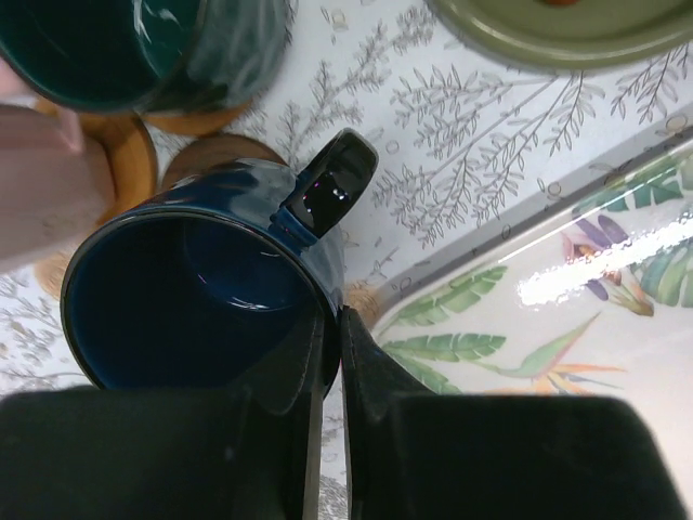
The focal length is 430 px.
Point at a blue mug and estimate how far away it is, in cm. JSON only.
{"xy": [186, 289], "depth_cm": 18.5}
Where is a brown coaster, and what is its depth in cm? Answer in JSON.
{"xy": [214, 151], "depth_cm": 23.2}
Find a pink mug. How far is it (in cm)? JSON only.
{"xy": [56, 183], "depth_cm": 19.6}
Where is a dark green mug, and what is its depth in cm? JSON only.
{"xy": [102, 56], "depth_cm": 18.3}
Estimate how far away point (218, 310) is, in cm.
19.4
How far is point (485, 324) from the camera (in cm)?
23.1
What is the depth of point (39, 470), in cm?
3.0
